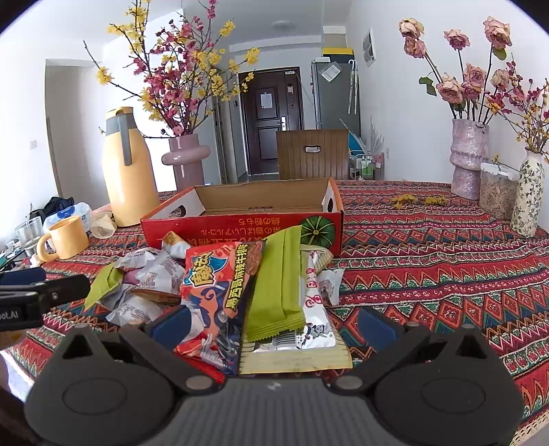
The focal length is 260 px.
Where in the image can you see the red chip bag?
[220, 295]

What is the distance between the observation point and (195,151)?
658mm

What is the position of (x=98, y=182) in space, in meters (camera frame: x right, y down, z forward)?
(-2.651, -0.982, 3.068)

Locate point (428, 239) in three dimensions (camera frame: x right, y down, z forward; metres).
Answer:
(0.263, -0.014, 0.385)

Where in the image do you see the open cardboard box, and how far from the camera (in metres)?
(247, 220), 0.357 metres

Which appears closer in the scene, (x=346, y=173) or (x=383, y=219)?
(x=383, y=219)

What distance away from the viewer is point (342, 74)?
254.1 cm

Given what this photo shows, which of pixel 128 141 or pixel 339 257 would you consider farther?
pixel 128 141

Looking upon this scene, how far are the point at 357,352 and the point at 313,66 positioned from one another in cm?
335.1

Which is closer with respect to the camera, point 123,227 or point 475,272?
point 475,272

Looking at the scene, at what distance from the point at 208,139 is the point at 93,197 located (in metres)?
2.067

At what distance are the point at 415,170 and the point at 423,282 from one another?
52.45 inches

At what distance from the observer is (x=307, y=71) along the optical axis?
3800mm

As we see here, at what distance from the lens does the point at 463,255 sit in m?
0.327

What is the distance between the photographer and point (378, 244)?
39.3 centimetres

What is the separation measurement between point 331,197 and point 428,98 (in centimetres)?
109.5

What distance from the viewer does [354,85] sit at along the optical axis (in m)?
2.584

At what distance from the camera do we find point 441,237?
0.395m

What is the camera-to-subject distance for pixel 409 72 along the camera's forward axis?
3.644 feet
